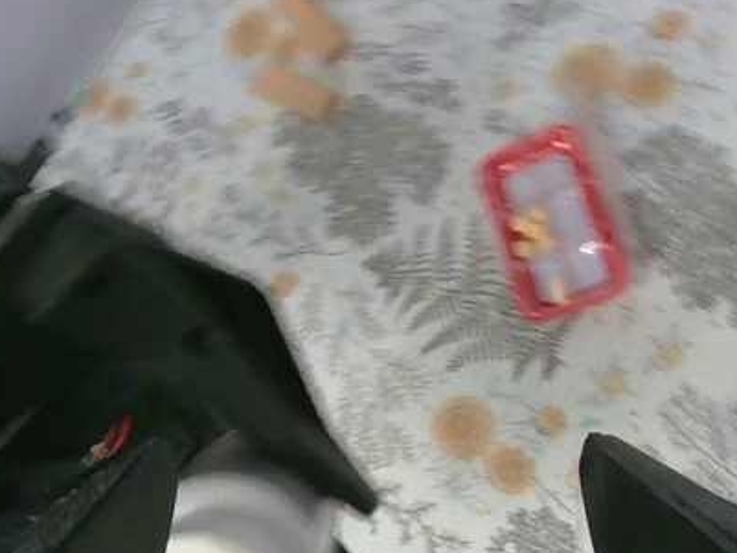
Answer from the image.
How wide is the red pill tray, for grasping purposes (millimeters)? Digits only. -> 67
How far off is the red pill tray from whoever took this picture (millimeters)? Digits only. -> 500
